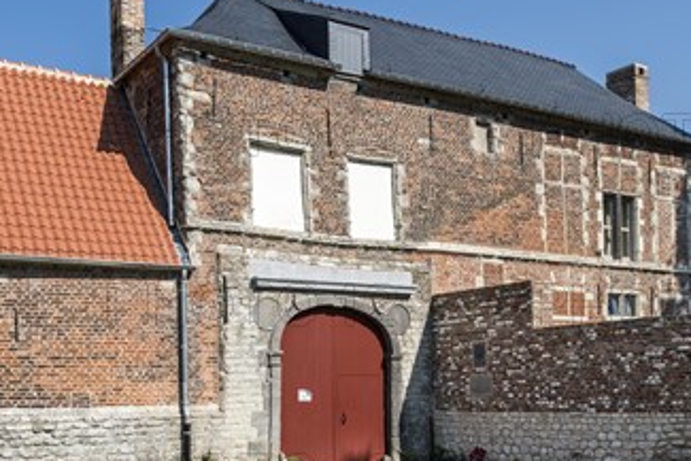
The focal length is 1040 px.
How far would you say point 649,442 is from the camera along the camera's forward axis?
15.4 m

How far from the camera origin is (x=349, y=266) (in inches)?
706

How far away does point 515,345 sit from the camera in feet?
57.4

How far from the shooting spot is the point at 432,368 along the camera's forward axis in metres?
19.0

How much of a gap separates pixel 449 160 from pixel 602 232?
14.1ft

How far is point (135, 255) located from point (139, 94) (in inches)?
143

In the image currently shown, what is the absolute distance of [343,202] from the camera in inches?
712

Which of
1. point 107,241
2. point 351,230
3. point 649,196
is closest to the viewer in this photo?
point 107,241

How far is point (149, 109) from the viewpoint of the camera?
17.3 m

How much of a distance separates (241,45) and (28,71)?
3.74m

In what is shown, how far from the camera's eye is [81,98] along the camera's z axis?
17.6 m

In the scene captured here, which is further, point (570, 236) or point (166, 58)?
point (570, 236)

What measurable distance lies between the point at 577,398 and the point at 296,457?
4.57m

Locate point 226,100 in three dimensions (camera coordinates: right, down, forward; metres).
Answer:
(-1.95, -2.13, 16.91)

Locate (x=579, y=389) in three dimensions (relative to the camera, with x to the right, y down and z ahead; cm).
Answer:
(366, 249, 1648)

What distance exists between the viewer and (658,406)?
1530 cm

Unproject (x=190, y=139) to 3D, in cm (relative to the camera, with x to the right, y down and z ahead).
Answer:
(-246, -145, 1636)

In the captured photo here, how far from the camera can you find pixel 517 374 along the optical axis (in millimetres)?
17504

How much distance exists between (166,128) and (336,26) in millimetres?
3860

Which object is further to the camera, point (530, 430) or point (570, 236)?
point (570, 236)

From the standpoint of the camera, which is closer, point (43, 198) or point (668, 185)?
point (43, 198)

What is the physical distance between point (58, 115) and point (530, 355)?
28.7ft

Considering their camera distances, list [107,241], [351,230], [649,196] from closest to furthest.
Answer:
[107,241], [351,230], [649,196]
